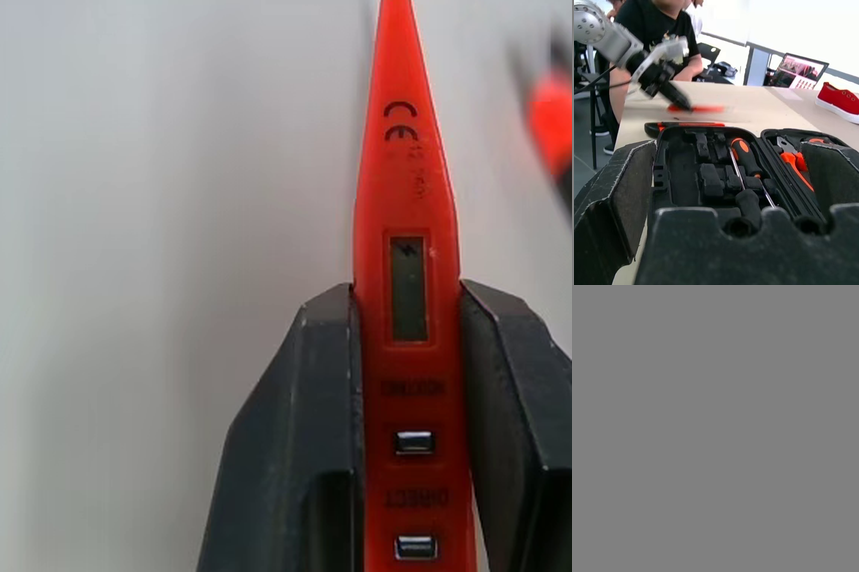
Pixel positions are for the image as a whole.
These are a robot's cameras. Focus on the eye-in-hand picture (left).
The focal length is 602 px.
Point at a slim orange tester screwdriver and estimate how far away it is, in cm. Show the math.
Location: (395, 210)
Endpoints: (353, 263), (459, 260)
Apparent size = √((459 - 353)² + (263 - 260)²) = 106 px
Physical size ≈ 1.6 cm
Distance from the camera = focal length · physical size / apparent size = 602 · 1.6 / 106 = 9.1 cm
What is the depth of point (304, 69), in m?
0.14
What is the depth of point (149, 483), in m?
0.10
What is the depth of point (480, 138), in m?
0.14
